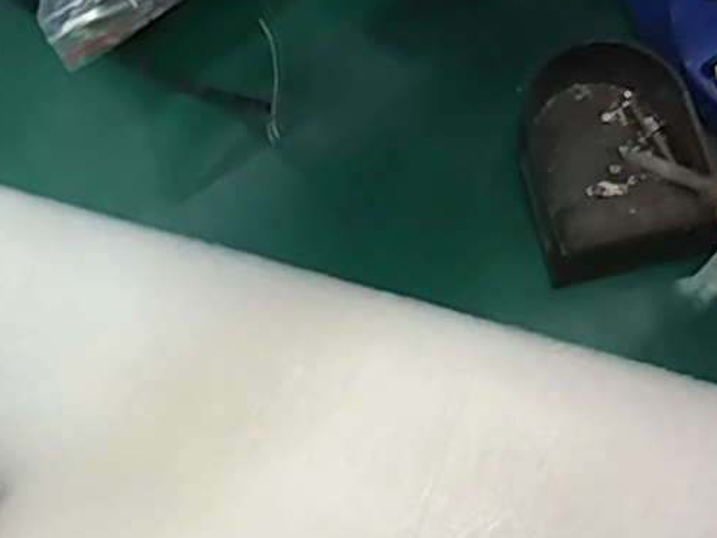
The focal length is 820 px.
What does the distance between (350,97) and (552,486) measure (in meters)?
0.229

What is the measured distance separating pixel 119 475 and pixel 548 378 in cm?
17.2

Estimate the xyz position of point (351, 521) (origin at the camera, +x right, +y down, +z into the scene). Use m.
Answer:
(-0.002, 0.096, 0.300)

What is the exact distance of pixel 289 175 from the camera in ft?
1.417

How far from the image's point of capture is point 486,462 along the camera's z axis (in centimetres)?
30.1

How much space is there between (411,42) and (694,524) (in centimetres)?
27.1

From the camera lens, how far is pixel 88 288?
36.0 cm

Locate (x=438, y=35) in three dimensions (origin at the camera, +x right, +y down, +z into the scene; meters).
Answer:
(0.042, -0.113, 0.431)

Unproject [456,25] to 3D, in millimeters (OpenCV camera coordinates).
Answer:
(51, -118, 433)

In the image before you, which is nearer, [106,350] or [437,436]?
[437,436]

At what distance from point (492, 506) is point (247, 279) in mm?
137

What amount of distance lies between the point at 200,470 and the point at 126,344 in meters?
0.064

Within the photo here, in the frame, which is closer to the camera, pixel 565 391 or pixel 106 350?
pixel 565 391

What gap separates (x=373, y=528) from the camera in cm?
29.8

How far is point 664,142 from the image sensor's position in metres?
0.375

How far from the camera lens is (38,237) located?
373mm

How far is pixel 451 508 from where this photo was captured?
0.975 feet

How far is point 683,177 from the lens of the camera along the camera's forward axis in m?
0.334

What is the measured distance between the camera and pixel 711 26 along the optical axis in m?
0.380

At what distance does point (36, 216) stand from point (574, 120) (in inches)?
9.67
